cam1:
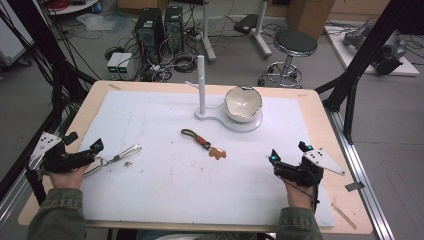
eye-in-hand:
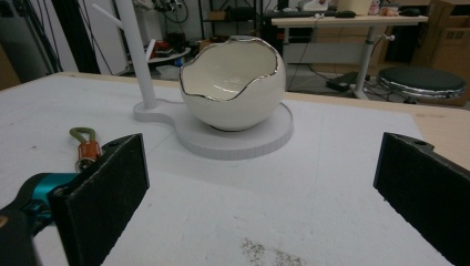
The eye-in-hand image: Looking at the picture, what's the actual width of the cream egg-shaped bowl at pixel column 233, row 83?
12.3 cm
